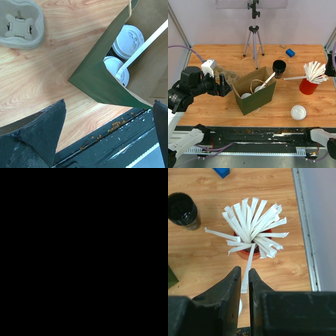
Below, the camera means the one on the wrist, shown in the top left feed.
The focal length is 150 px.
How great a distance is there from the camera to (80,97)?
1.441 ft

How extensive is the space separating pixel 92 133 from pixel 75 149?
6.3cm

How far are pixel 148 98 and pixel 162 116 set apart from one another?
130 millimetres

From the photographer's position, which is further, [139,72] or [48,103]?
[48,103]

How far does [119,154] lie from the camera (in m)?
0.446

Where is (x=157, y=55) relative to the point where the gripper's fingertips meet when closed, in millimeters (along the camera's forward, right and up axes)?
(156, 132, 80)

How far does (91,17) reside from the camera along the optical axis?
468 millimetres

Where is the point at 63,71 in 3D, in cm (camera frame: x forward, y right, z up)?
(43.6, -5.5, 3.4)

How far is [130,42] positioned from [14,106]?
32.5cm

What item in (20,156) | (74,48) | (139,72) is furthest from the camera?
(74,48)

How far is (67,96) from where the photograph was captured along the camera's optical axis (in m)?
0.432

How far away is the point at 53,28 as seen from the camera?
43.9 centimetres

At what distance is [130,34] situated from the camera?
14.56 inches

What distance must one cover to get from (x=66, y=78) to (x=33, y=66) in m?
0.088

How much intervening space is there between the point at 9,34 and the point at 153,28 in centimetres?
34.2

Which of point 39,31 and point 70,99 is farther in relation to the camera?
point 70,99

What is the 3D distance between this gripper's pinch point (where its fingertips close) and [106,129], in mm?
335

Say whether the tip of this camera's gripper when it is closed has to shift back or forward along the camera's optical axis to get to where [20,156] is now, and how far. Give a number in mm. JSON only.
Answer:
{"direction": "back", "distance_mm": 68}

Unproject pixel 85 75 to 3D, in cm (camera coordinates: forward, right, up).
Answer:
(27.9, 0.3, 1.6)

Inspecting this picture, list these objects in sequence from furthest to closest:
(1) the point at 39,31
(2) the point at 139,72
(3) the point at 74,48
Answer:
1. (3) the point at 74,48
2. (1) the point at 39,31
3. (2) the point at 139,72

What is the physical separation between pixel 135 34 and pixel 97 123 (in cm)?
27.0

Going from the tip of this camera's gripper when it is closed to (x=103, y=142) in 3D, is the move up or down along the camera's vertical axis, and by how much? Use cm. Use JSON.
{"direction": "down", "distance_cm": 15.4}

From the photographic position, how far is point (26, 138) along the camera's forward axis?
8.4 cm

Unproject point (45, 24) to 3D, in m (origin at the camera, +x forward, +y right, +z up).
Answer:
(0.435, -0.103, 0.161)

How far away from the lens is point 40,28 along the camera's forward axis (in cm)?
35.7

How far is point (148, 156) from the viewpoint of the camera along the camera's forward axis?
470mm
